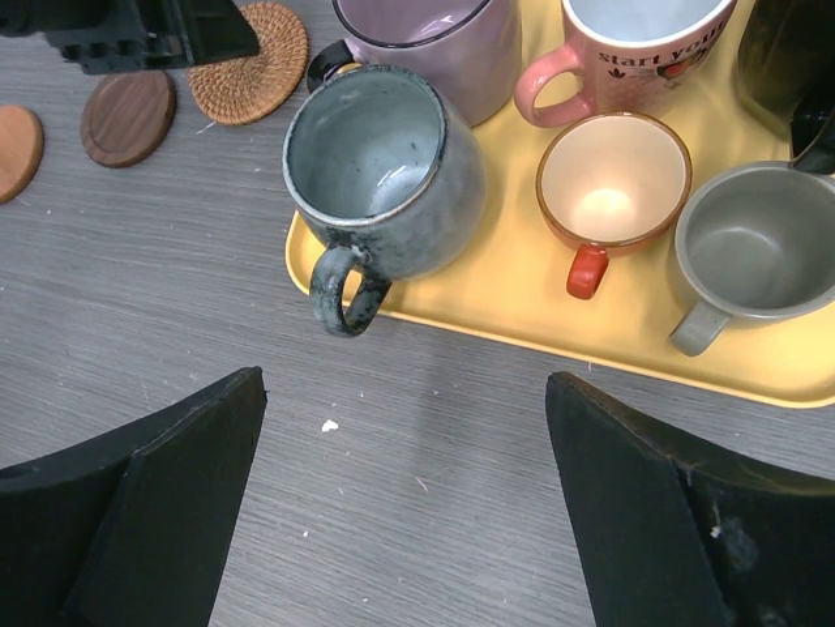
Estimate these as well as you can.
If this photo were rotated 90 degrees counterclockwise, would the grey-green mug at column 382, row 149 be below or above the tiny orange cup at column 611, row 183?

Below.

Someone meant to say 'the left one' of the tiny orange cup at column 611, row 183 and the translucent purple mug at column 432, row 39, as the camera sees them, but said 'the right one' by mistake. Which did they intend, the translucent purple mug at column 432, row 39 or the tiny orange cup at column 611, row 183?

The translucent purple mug.

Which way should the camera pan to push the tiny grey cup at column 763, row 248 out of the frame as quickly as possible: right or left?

Left.

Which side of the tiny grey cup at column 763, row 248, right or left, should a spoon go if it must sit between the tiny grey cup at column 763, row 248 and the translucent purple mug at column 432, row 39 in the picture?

Left.

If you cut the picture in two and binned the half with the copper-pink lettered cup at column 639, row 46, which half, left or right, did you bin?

Right.

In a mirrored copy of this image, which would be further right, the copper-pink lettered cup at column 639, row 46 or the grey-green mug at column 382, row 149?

The grey-green mug.

